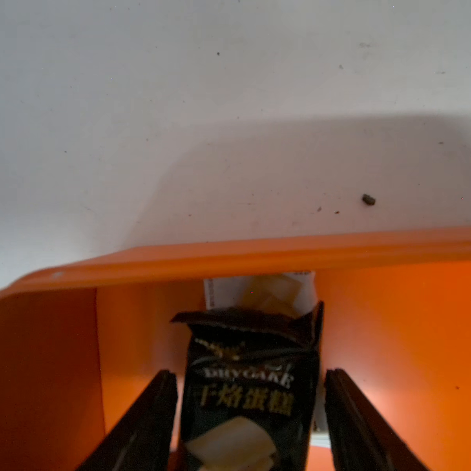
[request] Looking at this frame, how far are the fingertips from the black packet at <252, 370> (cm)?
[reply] 1.7 cm.
